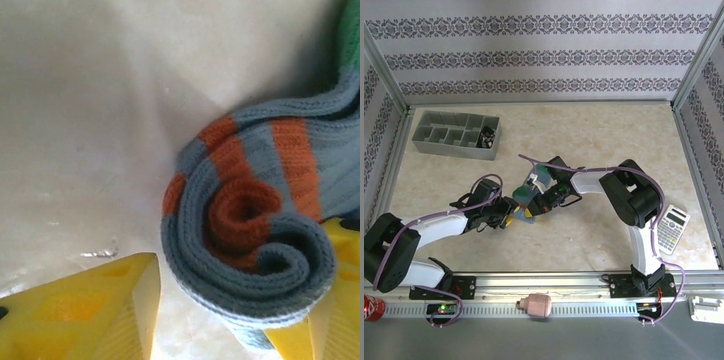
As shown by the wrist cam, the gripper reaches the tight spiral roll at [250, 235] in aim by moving up.
